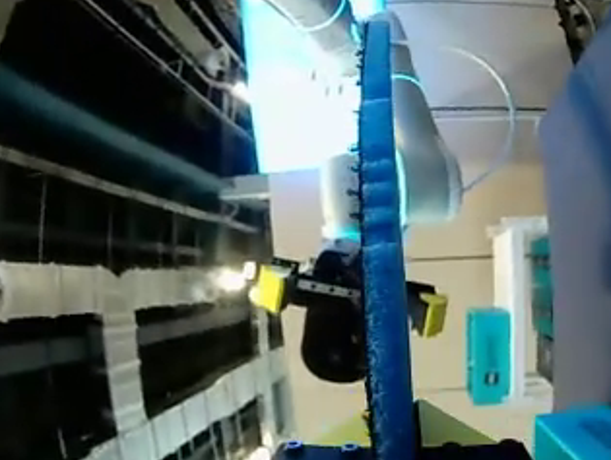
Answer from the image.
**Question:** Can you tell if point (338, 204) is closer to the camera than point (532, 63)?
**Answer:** Yes

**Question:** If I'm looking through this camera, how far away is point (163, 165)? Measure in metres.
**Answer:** Approx. 5.58m

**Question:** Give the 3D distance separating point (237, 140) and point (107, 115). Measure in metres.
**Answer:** Approx. 2.76m

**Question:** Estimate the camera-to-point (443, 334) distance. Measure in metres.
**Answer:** Approx. 2.13m

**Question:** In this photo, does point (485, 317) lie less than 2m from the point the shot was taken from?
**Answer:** Yes

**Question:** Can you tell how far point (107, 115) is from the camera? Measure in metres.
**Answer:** Approx. 4.60m

